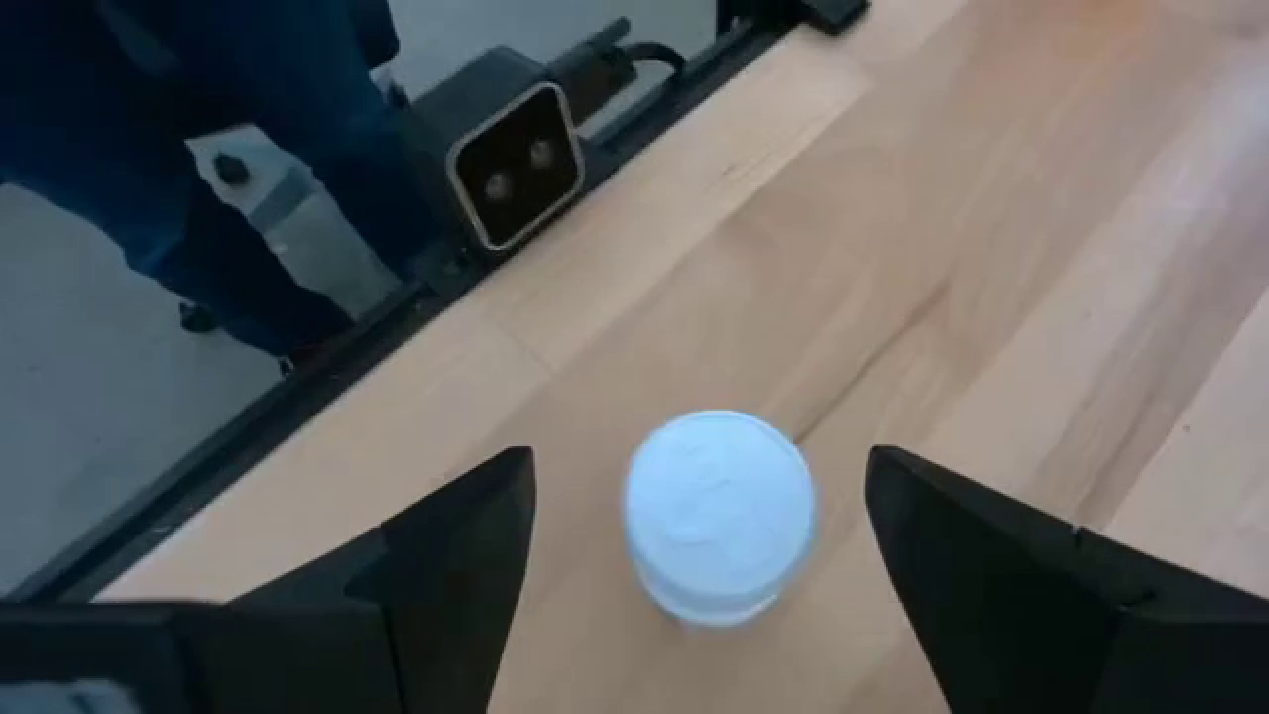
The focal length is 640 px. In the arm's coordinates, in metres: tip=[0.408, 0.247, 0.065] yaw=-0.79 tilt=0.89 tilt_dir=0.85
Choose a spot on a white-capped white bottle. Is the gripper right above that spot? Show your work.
White-capped white bottle: pixel (718, 504)
Where the gripper would land: (698, 472)
Gap right in the image: about 0.004 m
Gap up in the image: about -0.005 m
Image right, in the arm's axes = (cos(yaw), sin(yaw)) = (cos(-0.79), sin(-0.79)) = (0.704, -0.710)
Image up, in the arm's axes = (-sin(yaw), cos(yaw)) = (0.710, 0.704)
Move = gap right * image right + gap up * image up = 0.004 * (0.704, -0.710) + (-0.005) * (0.710, 0.704) = (-0.001, -0.006) m
Target = tip + move = (0.408, 0.247) + (-0.001, -0.006) = (0.407, 0.241) m
Distance to move = sqrt((-0.001)^2 + (-0.006)^2) = 0.006 m
Lined up (within 0.02 m)? 0.006 < 0.02, so yes
